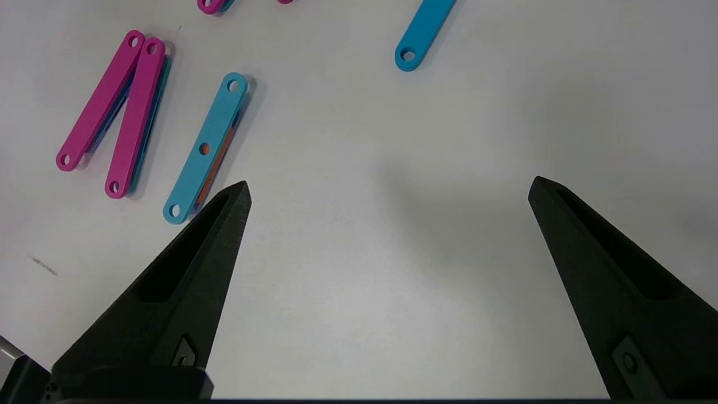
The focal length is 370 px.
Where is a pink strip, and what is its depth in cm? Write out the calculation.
Position in the image: (118, 72)
Opposite edges: (62, 170), (141, 33)
Size in pixels = sqrt((141 - 62)^2 + (170 - 33)^2) = 158 px
Real size ≈ 12.9 cm
Distance = focal length * real size / size in pixels = 370 * 12.9 / 158 = 30.2 cm
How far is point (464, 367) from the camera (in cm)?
21.9
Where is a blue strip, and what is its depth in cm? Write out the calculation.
Position in the image: (427, 20)
Opposite edges: (409, 24), (434, 38)
Size in pixels = sqrt((434 - 409)^2 + (38 - 24)^2) = 29 px
Real size ≈ 1.8 cm
Distance = focal length * real size / size in pixels = 370 * 1.8 / 29 = 23.0 cm
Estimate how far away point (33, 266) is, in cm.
31.4
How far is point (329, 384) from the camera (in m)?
0.239
